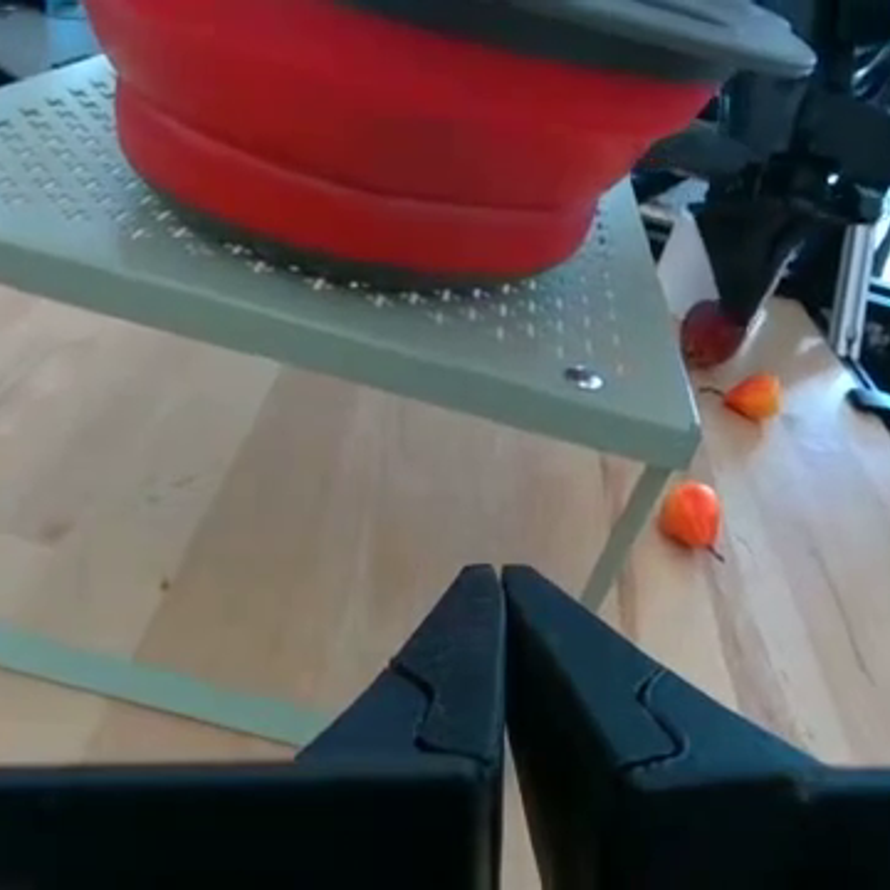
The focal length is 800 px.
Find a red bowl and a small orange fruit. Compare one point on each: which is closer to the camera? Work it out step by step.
Red bowl: pixel (404, 149), depth ≈ 16.7 cm
Small orange fruit: pixel (690, 510), depth ≈ 40.1 cm
Depths: 16.7 < 40.1
Closer: red bowl
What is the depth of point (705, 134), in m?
0.430
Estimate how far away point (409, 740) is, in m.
0.062
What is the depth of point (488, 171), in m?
0.173
